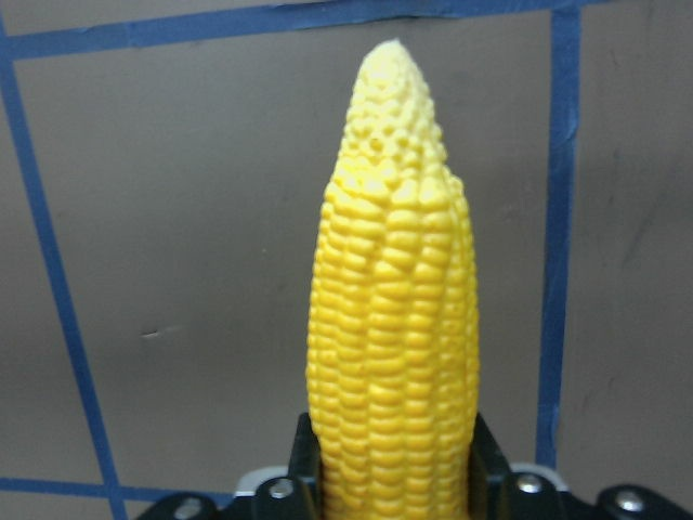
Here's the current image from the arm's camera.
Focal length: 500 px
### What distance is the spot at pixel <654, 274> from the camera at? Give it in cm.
20.8 centimetres.

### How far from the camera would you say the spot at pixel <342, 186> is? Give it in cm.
12.4 centimetres.

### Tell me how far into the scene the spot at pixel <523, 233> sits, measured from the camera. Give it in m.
0.211 metres.

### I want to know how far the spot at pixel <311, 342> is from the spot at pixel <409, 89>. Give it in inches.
2.8 inches.

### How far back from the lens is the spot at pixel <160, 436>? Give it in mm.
272 millimetres.

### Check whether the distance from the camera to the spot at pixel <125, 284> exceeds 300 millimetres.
No.

